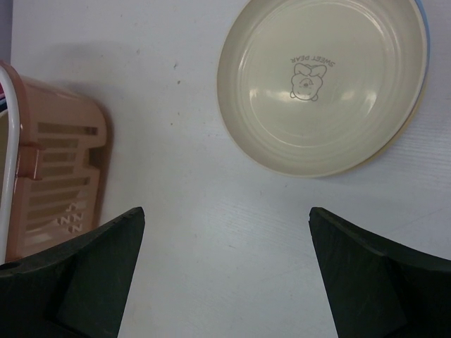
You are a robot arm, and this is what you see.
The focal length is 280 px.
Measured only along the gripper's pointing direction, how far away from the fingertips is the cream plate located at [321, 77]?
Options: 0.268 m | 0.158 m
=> 0.158 m
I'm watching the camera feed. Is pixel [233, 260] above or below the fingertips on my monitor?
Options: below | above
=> below
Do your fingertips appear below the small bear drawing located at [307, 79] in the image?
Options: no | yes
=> yes
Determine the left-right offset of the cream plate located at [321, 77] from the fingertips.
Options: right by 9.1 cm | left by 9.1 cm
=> right by 9.1 cm
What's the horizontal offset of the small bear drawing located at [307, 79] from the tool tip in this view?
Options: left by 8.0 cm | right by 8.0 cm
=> right by 8.0 cm
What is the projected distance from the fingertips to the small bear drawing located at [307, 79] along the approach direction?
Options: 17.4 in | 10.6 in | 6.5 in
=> 6.5 in
